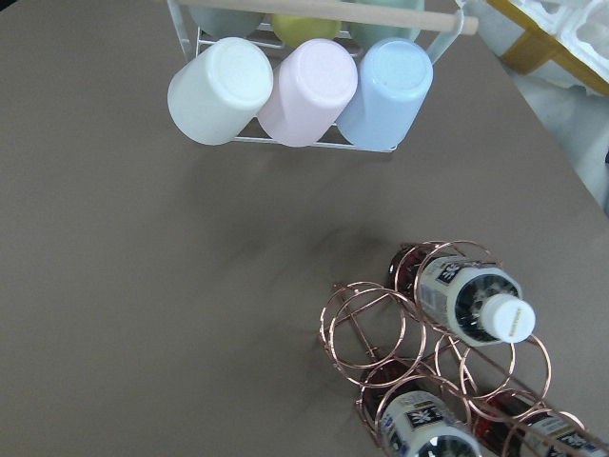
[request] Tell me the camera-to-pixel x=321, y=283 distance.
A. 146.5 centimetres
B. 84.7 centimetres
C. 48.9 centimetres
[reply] C
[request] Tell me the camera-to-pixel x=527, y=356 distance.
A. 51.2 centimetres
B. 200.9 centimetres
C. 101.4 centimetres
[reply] A
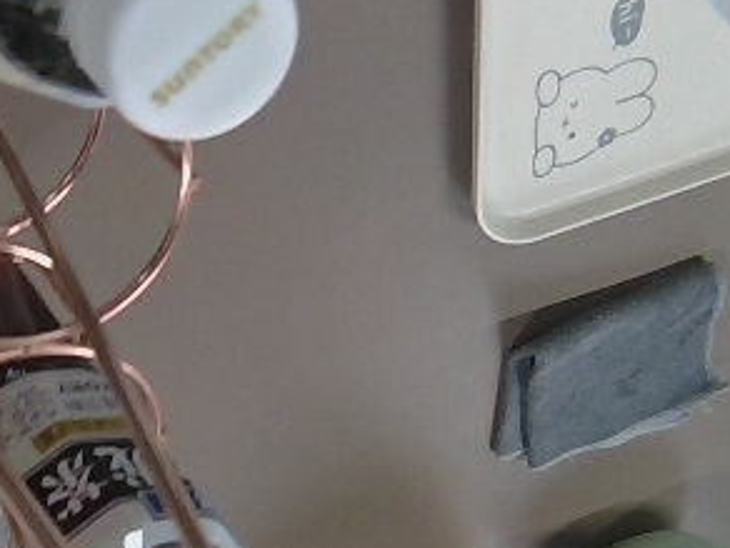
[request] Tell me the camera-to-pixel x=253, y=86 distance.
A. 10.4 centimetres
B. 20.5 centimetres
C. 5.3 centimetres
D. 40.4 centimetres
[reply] B
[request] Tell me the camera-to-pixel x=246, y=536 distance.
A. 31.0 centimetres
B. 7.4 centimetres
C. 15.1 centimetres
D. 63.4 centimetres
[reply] D
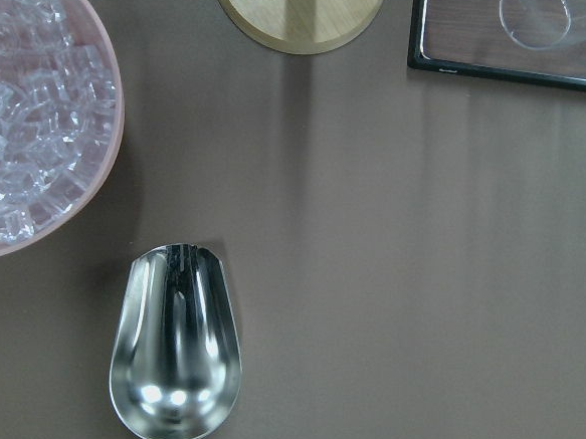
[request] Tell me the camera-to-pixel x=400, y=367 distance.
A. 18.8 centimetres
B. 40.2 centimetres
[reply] B
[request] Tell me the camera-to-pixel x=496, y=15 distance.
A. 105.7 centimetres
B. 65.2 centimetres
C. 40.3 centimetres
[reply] C
